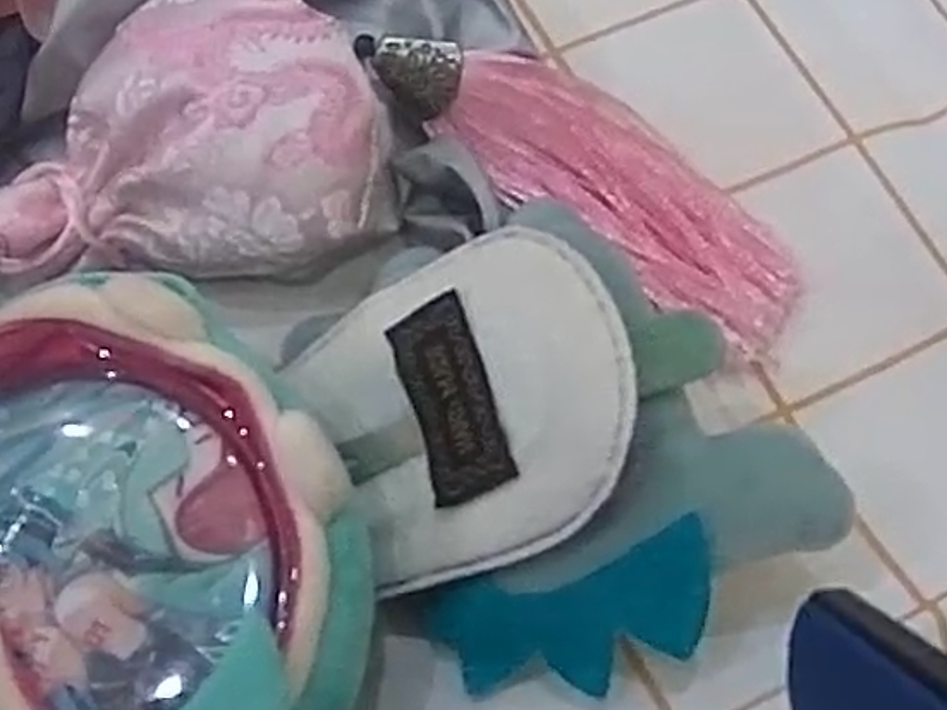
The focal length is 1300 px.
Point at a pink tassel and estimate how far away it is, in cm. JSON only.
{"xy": [619, 184], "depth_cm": 23.5}
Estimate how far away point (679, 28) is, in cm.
27.7
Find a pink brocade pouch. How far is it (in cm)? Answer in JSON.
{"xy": [224, 133], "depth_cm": 22.4}
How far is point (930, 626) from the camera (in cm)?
20.3
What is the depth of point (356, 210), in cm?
23.4
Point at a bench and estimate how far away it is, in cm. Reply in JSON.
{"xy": [928, 98], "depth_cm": 26.8}
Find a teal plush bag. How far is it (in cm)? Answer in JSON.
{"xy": [86, 511], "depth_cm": 19.8}
